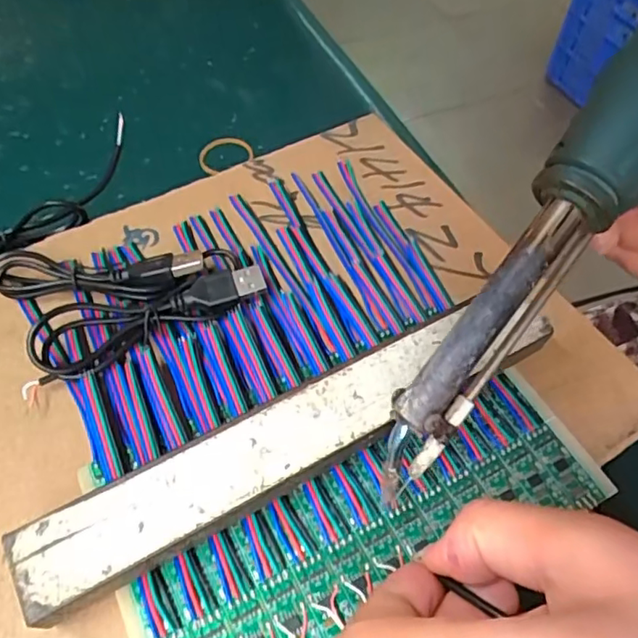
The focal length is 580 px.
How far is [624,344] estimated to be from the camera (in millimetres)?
340

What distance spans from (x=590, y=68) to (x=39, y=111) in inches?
60.70

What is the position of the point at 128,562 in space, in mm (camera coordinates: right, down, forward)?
(-56, 72, 169)

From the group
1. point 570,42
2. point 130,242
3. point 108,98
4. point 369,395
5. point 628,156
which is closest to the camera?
point 628,156

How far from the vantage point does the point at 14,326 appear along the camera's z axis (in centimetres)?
24.0

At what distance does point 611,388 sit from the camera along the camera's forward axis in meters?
0.224

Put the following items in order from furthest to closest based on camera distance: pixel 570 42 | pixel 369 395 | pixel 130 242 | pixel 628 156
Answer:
pixel 570 42
pixel 130 242
pixel 369 395
pixel 628 156

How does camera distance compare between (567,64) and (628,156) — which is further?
(567,64)

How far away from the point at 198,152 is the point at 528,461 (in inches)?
10.34

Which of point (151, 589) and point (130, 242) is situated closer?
point (151, 589)

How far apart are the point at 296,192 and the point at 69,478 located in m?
0.163

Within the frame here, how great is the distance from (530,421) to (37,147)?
0.317m

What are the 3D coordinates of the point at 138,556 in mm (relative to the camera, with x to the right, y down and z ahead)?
(-54, 70, 169)

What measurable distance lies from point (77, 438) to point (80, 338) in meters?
0.041

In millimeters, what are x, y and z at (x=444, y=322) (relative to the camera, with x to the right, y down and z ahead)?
(47, 1, 215)

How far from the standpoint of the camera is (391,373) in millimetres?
203

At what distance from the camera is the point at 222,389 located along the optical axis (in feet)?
0.726

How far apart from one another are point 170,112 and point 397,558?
311mm

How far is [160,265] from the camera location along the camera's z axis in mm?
239

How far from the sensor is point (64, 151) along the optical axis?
35.3cm

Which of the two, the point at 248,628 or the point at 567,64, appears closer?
the point at 248,628

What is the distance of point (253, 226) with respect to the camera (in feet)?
0.874

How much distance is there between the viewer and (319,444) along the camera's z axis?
0.619 ft
